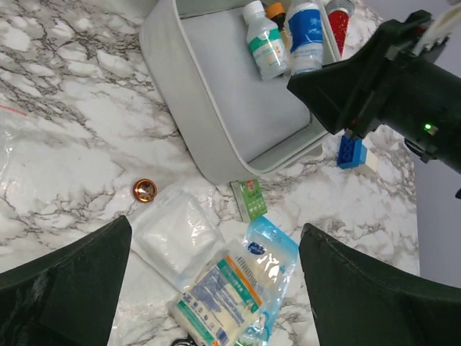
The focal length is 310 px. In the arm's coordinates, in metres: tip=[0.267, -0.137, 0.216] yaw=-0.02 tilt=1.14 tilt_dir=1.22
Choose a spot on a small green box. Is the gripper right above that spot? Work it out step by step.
Small green box: at (250, 201)
Spot straight below the gripper: (102, 235)
Error right in the picture ≈ 0.182 m
Error up in the picture ≈ 0.047 m
Picture right, in the arm's axes = (cos(yaw), sin(yaw)) = (cos(-0.02), sin(-0.02)) = (1.000, -0.020)
Picture up, in the arm's axes = (-sin(yaw), cos(yaw)) = (0.020, 1.000)
Move = error right · picture right + error up · picture up = 0.182 · (1.000, -0.020) + 0.047 · (0.020, 1.000) = (0.183, 0.043) m
Target = tip + move = (0.267, -0.137) + (0.183, 0.043) = (0.450, -0.094) m
Length of the move = √(0.183² + 0.043²) = 0.188 m
Lined up (within 0.02 m)? 0.188 ≥ 0.02, so no
